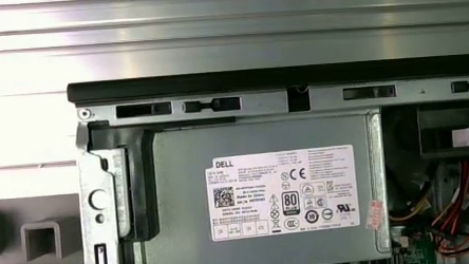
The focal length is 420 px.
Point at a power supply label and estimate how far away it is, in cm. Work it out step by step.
Location: (280, 190)
Opposite edges: (208, 200), (357, 184)
Span in pixels = sqrt((357 - 208)^2 + (200 - 184)^2) = 150 px
Physical span: about 7.8 cm
Depth = focal length * physical span / span in pixels = 420 * 7.8 / 150 = 21.8 cm
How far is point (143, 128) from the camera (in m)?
0.206
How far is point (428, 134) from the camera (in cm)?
22.3
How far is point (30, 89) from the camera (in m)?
0.366
